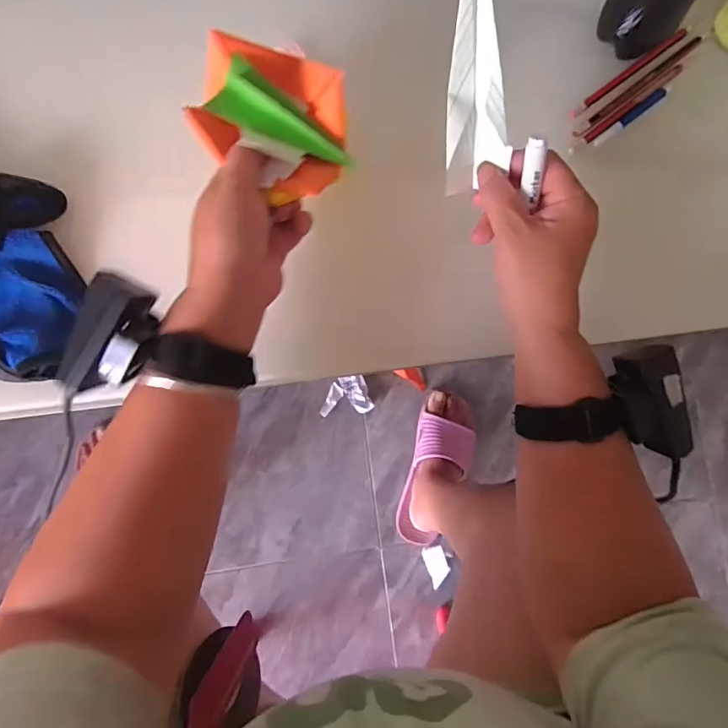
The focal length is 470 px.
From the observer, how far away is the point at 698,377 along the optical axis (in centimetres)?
83.5

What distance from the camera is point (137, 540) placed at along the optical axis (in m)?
0.270

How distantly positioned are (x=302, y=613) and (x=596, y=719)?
638mm

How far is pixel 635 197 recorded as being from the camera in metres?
0.498

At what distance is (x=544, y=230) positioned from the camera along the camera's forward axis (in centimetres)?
28.1

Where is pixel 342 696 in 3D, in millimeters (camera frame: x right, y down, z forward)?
(-13, 203, 295)

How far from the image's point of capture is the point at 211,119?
0.947ft

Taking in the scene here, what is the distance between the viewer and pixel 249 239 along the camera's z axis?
11.03 inches

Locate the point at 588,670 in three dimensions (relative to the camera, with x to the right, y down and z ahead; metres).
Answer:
(0.135, 0.183, 0.285)

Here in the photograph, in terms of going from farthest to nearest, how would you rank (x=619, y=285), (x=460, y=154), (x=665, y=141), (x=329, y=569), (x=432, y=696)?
(x=329, y=569) > (x=619, y=285) > (x=665, y=141) > (x=460, y=154) > (x=432, y=696)

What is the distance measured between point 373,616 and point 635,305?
2.095ft

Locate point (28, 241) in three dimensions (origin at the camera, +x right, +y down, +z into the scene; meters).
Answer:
(-0.245, -0.091, 0.345)

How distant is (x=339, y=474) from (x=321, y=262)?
49.5cm

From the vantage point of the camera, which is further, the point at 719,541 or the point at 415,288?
the point at 719,541

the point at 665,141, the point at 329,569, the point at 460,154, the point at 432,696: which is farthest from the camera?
the point at 329,569

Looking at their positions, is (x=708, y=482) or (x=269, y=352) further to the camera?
(x=708, y=482)

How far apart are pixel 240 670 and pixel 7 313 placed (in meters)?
0.338

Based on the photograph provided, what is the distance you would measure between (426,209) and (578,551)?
29.3 cm

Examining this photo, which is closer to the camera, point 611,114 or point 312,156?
point 312,156

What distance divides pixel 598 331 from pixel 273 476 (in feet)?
1.823

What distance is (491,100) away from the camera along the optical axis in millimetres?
282

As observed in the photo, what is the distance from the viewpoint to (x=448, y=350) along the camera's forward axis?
432mm

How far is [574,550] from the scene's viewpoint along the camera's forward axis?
317 millimetres
